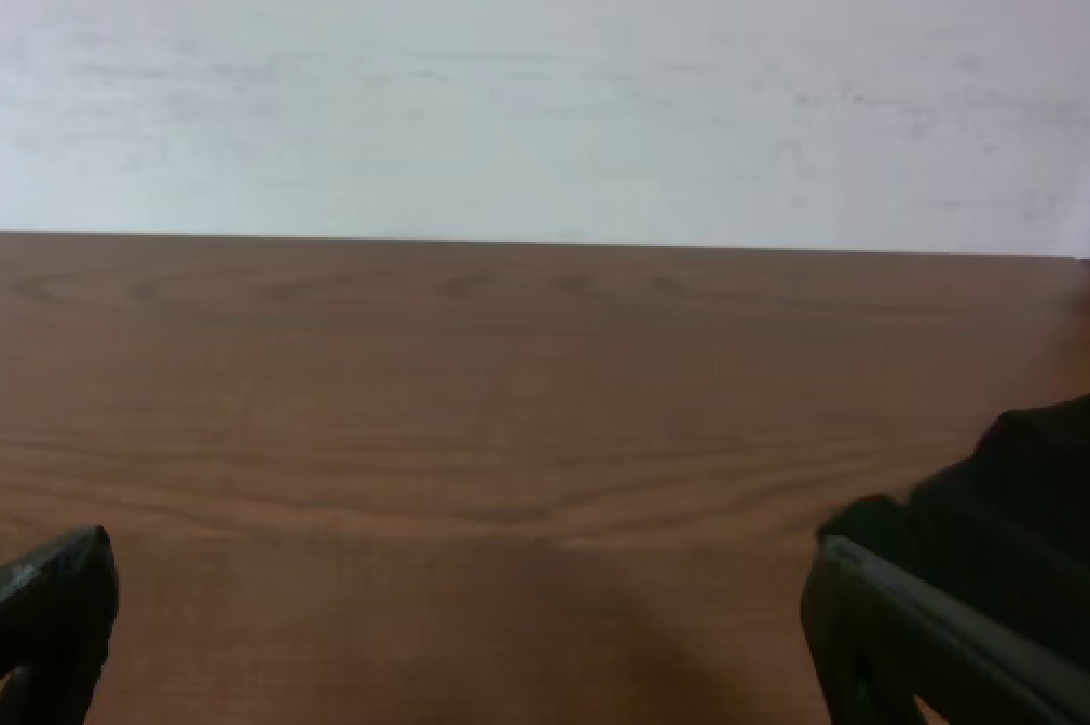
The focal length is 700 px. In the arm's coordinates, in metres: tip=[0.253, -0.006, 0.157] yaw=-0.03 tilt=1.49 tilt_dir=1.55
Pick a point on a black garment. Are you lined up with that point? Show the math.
Black garment: pixel (1060, 501)
Going straight down, the gripper lands: below the image
Offset right in the image ≈ 0.279 m
Offset up in the image ≈ 0.188 m
Image right, in the arm's axes = (cos(yaw), sin(yaw)) = (cos(-0.03), sin(-0.03)) = (1.000, -0.030)
Image up, in the arm's axes = (-sin(yaw), cos(yaw)) = (0.030, 1.000)
Move = offset right × image right + offset up × image up = 0.279 × (1.000, -0.030) + 0.188 × (0.030, 1.000) = (0.285, 0.180) m
Target = tip + move = (0.253, -0.006) + (0.285, 0.180) = (0.538, 0.174) m
Length of the move = √(0.285² + 0.180²) = 0.337 m
Lined up (within 0.02 m)? 0.337 ≥ 0.02, so no
